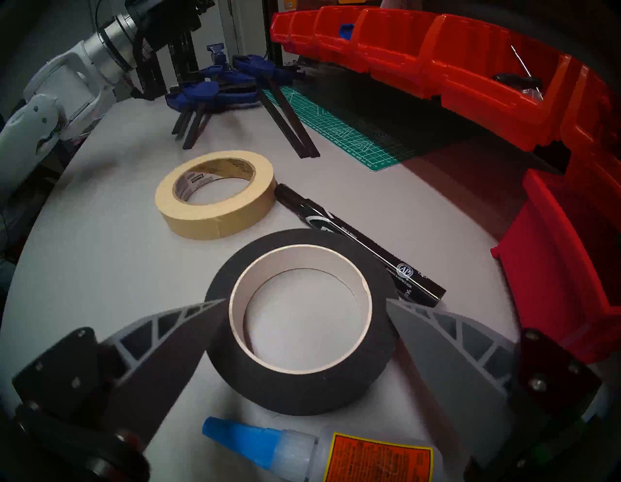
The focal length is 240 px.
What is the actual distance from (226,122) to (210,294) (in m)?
0.349

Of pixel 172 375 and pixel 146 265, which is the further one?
pixel 146 265

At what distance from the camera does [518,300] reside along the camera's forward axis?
5.28 inches

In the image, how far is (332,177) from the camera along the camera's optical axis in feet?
0.840

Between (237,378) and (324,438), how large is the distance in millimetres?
48

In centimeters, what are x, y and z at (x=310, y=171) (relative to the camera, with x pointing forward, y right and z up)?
(26.6, 0.5, 7.6)

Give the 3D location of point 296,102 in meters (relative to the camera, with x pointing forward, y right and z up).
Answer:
(0.433, -0.019, 0.259)

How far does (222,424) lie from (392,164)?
282 mm

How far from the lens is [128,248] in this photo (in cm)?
19.9

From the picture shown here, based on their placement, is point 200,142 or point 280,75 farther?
point 280,75

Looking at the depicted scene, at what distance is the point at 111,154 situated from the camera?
1.140 feet

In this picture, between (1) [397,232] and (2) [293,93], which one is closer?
(1) [397,232]

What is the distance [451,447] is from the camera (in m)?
0.095

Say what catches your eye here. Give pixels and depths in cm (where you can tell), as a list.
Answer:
- blue cap [269,447]: 9.0 cm
- black marker [355,242]
- black tape roll [302,390]: 10.1 cm

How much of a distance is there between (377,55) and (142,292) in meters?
0.292

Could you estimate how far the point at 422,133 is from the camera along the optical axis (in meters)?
0.324

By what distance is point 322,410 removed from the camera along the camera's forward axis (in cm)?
9.5

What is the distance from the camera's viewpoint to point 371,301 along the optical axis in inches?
5.02
